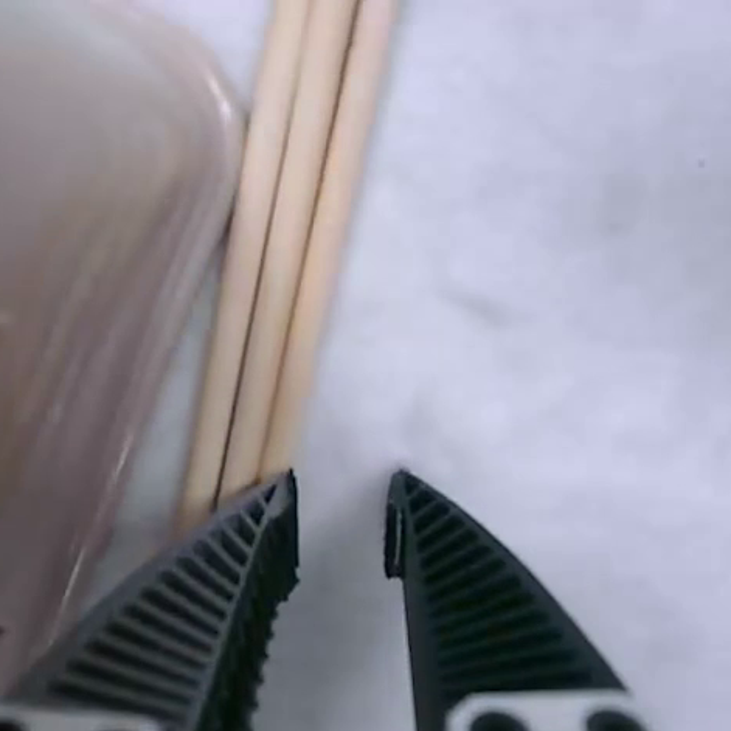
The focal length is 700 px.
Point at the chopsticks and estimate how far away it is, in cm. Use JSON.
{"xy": [300, 233], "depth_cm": 11.2}
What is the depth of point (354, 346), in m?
0.117
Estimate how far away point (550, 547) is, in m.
0.126
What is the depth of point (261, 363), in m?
0.120
